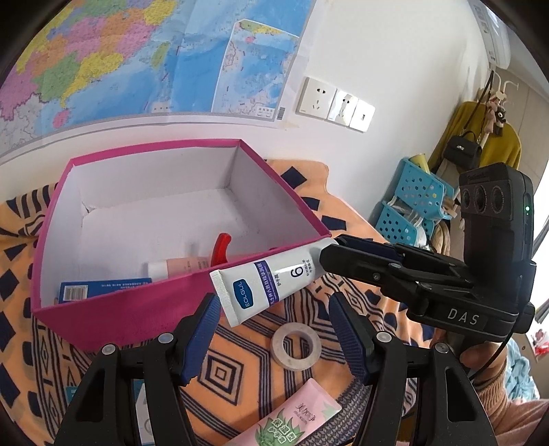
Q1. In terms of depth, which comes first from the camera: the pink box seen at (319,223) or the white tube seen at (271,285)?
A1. the white tube

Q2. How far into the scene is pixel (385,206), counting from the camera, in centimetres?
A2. roughly 82 cm

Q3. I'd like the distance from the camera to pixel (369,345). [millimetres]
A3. roughly 71 mm

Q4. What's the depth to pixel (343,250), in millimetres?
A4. roughly 128 mm

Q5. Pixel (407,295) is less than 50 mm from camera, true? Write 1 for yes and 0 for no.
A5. 0

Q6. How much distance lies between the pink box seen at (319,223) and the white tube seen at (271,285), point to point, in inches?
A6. roughly 5 in

